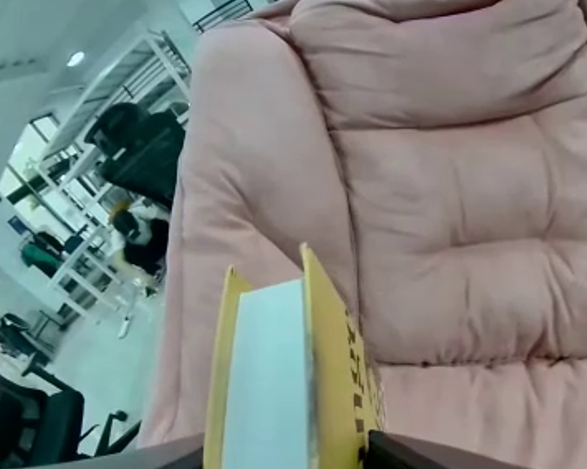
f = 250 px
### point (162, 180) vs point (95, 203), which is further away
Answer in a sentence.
Of the pair point (162, 180) and point (95, 203), the one farther out is point (95, 203).

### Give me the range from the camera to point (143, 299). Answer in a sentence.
By my estimate, point (143, 299) is 2.11 meters from the camera.

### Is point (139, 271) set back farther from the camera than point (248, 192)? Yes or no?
Yes.

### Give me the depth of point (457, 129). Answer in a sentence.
From the lens, point (457, 129) is about 0.26 meters away.

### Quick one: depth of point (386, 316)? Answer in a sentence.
Looking through the camera, point (386, 316) is about 0.27 meters away.

